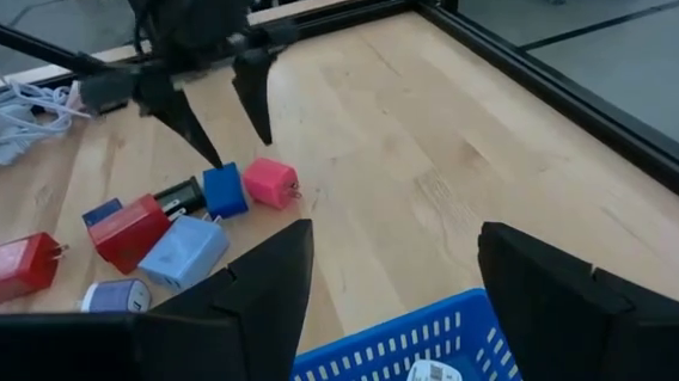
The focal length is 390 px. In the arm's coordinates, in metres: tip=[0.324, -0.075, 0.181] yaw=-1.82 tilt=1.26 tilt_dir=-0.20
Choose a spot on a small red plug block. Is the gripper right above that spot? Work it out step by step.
Small red plug block: pixel (13, 266)
Where the gripper would land: below the picture
Offset right in the picture ≈ -0.321 m
Offset up in the picture ≈ 0.121 m
Picture right, in the arm's axes = (cos(yaw), sin(yaw)) = (cos(-1.82), sin(-1.82)) = (-0.247, -0.969)
Picture up, in the arm's axes = (-sin(yaw), cos(yaw)) = (0.969, -0.247)
Move = offset right * picture right + offset up * picture up = -0.321 * (-0.247, -0.969) + 0.121 * (0.969, -0.247) = (0.197, 0.281) m
Goal = tip + move = (0.324, -0.075) + (0.197, 0.281) = (0.521, 0.206) m
Length of the move = sqrt(0.197^2 + 0.281^2) = 0.343 m
Lined up (within 0.02 m)? 0.343 >= 0.02, so no
